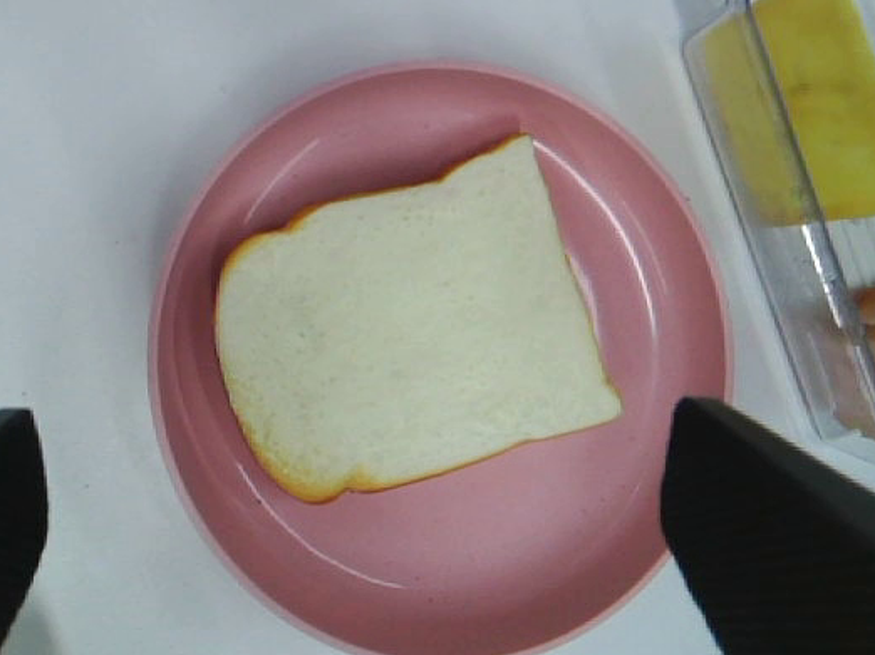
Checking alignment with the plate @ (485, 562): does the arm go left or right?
Right.
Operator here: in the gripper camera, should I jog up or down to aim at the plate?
Down.
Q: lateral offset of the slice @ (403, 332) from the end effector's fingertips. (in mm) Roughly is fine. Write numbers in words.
Right twenty millimetres.
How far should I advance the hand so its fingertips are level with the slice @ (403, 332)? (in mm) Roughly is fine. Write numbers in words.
One hundred fifty-seven millimetres.
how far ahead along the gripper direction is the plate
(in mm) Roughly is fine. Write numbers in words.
One hundred forty-five millimetres.
